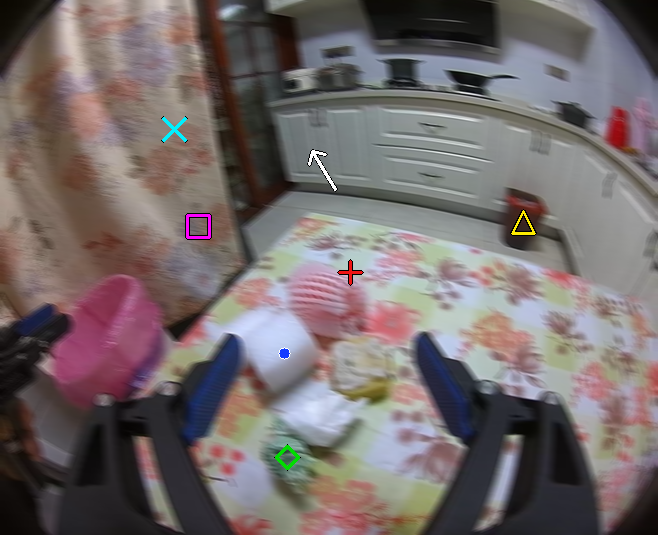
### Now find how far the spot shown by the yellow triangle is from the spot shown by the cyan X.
roughly 156.4 centimeters

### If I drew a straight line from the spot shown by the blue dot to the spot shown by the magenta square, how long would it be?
roughly 48.3 centimeters

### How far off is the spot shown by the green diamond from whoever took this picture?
roughly 14.7 centimeters

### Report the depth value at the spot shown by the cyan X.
roughly 42.5 centimeters

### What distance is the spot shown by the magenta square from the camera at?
roughly 56.9 centimeters

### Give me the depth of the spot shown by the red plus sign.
roughly 37.7 centimeters

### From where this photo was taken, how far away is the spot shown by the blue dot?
roughly 22.6 centimeters

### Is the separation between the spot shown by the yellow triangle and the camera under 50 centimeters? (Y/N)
N

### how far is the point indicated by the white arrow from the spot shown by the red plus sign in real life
roughly 158.6 centimeters

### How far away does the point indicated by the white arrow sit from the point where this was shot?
roughly 169.8 centimeters

